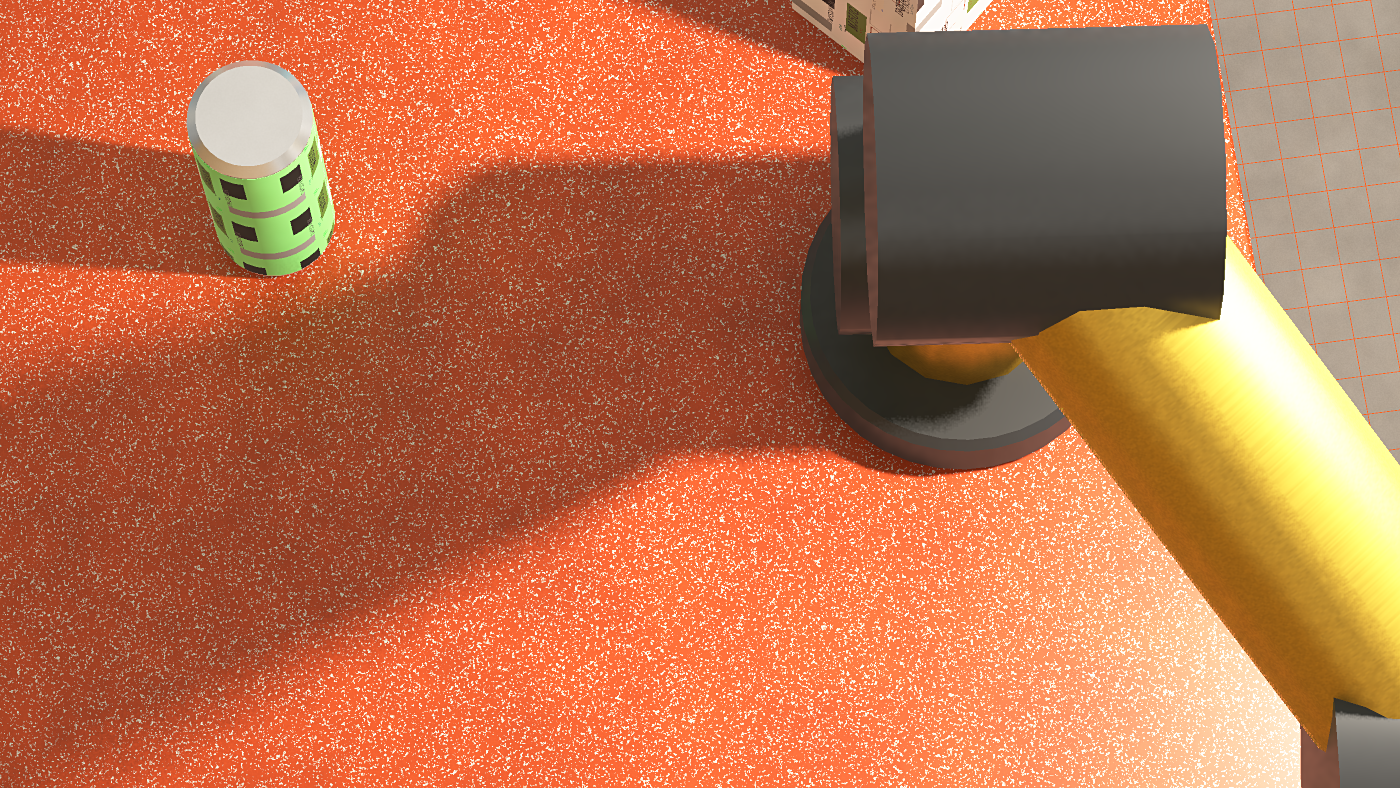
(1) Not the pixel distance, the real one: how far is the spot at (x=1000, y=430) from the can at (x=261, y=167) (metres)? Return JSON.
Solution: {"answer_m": 0.3}
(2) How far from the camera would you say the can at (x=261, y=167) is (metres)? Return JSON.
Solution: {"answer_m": 2.1}
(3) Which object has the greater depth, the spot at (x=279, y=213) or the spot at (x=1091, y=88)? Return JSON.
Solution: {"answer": "spot at (x=279, y=213)"}
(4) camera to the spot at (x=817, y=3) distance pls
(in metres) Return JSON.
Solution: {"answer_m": 2.2}
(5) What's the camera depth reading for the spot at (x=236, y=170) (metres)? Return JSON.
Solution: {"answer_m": 2.1}
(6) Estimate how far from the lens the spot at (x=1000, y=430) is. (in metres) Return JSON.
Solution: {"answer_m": 2.1}
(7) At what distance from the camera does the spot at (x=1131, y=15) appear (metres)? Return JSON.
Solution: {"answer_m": 2.2}
